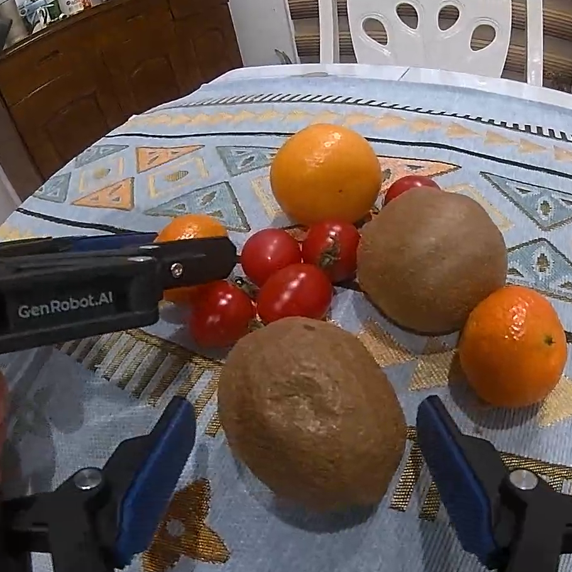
Input: Viewing this photo the right way up, on which side of the brown kiwi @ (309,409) does the large orange @ (511,346) appear: left or right?
Output: Right
Input: When the brown kiwi and the large orange @ (511,346) are slid together sideways, which edge of the large orange @ (511,346) makes contact, left or right?
Output: Left
Input: Between the wooden sideboard @ (148,46) and the image centre, which has the smaller pixel x-coordinate, the object or the centre?
Output: The object
